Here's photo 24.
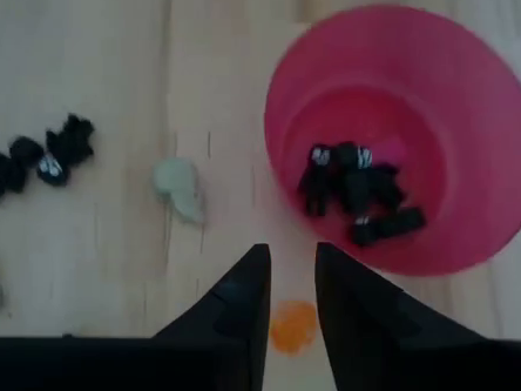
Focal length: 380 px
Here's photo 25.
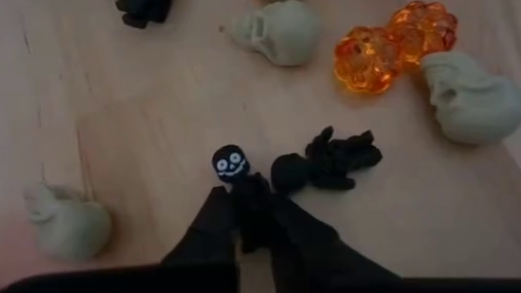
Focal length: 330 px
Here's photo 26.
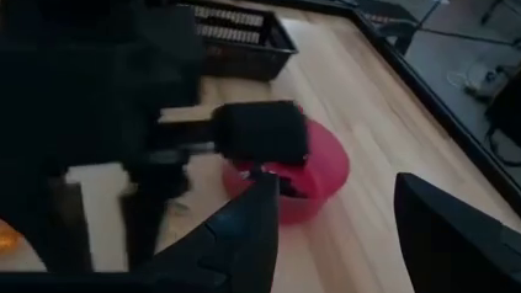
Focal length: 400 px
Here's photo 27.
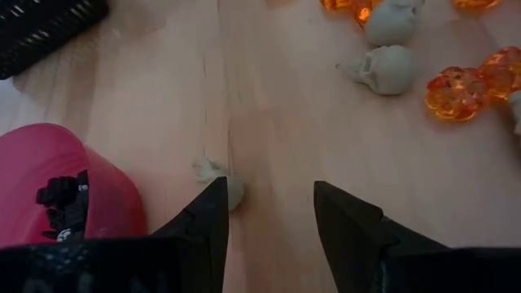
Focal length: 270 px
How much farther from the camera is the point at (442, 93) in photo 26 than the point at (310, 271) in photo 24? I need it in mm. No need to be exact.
2248

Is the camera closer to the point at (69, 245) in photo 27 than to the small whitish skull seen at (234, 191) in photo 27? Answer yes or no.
yes

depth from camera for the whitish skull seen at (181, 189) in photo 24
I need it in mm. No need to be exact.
171

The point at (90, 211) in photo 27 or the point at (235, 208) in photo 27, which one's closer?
point at (90, 211) in photo 27

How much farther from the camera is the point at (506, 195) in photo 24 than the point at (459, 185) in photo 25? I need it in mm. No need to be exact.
53

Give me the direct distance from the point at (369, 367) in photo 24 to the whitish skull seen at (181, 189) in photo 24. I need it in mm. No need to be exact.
120

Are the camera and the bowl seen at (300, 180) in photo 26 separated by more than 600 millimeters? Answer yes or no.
no

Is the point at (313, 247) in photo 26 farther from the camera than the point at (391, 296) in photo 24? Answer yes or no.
yes

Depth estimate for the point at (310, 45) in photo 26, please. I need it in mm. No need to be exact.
630

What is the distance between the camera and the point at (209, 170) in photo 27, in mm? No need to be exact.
130

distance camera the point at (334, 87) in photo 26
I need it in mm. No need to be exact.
553

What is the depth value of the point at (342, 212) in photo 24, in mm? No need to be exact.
187

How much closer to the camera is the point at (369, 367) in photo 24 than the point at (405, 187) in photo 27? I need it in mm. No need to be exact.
42

